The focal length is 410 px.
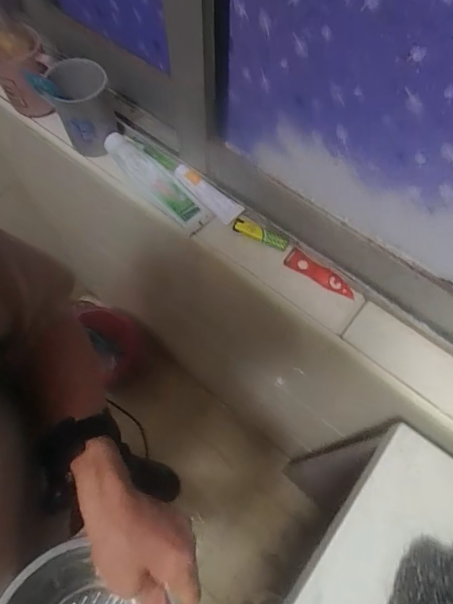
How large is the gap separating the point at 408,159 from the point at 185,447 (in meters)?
1.106

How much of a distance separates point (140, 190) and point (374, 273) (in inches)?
13.57

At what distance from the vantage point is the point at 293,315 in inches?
21.70

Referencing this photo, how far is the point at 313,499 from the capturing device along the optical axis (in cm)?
122.4

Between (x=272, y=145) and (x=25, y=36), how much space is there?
374 mm

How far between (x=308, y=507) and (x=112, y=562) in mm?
1035

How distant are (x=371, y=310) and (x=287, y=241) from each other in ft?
0.473

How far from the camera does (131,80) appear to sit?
62.1cm

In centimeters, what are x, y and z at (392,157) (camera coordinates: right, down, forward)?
(15.7, -13.7, 39.2)

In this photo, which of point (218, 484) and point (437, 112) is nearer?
point (437, 112)

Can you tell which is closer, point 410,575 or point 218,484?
point 410,575

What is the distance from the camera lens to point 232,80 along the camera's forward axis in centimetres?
45.0

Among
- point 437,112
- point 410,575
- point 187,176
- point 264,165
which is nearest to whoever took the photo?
point 437,112

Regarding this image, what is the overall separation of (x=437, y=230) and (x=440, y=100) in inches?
5.23

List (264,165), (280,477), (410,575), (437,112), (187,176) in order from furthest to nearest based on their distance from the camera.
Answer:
(280,477)
(187,176)
(264,165)
(410,575)
(437,112)

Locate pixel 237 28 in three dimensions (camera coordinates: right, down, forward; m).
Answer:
(0.010, -0.262, 0.397)

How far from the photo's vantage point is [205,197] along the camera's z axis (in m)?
0.585

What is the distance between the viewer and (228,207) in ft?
1.919

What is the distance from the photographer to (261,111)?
45.2cm

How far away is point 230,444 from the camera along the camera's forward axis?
4.201 feet

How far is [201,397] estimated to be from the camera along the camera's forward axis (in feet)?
4.272

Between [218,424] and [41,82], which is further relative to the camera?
[218,424]

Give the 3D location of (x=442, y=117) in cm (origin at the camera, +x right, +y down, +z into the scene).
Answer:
(17.7, -15.1, 33.9)
